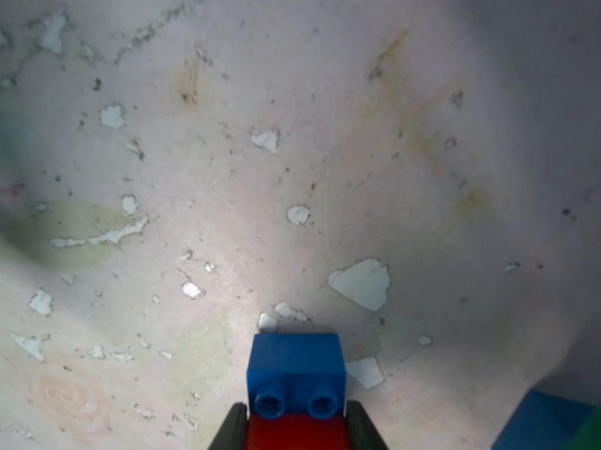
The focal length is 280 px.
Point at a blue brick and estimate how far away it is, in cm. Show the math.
Pixel: (295, 373)
Edges: (246, 376), (346, 376)
Size in pixels = 346 - 246 = 100 px
Physical size ≈ 3.1 cm
Distance = focal length * physical size / size in pixels = 280 * 3.1 / 100 = 8.7 cm
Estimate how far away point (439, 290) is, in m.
0.10
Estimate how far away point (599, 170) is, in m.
0.08
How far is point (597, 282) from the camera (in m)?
0.09
